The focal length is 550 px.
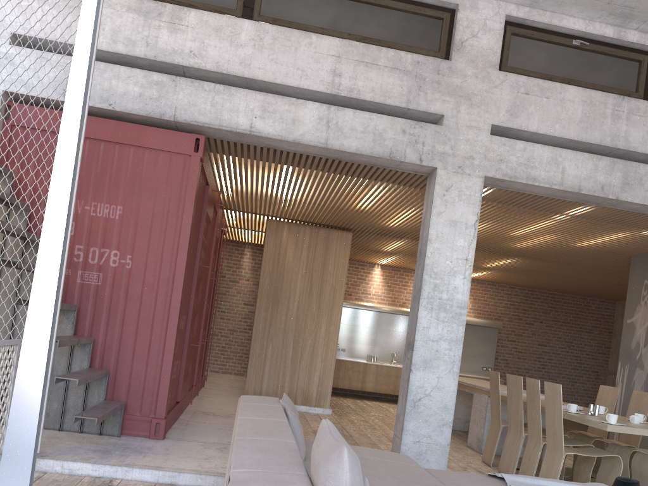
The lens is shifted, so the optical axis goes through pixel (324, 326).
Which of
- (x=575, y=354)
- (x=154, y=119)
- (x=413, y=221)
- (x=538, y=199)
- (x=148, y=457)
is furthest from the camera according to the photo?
(x=575, y=354)

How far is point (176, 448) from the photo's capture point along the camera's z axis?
5274 millimetres

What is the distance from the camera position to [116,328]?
5523 mm

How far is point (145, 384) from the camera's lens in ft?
18.2

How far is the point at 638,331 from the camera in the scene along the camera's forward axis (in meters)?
8.46

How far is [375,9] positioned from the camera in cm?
584

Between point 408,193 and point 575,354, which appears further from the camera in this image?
point 575,354

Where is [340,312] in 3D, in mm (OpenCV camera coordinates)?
(280, -249, 9641)

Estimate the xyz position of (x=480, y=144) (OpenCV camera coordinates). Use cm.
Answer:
(166, -193, 588)

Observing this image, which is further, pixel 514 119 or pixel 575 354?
pixel 575 354

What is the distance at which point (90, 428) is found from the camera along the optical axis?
539 centimetres

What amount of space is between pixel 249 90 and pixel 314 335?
15.7 feet

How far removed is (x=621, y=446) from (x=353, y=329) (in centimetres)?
770

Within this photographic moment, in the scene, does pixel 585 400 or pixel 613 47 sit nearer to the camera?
pixel 613 47

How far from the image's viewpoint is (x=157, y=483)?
4.44 meters

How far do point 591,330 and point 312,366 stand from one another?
28.8ft

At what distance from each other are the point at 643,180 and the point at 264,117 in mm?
4190

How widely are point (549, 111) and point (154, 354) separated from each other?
16.1 ft

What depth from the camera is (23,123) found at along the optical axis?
5384mm

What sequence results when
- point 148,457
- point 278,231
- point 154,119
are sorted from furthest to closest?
point 278,231
point 154,119
point 148,457

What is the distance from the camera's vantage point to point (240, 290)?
13354 mm

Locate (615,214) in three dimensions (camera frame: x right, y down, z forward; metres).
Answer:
(3.51, -1.35, 6.69)

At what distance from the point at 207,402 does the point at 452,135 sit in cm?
518
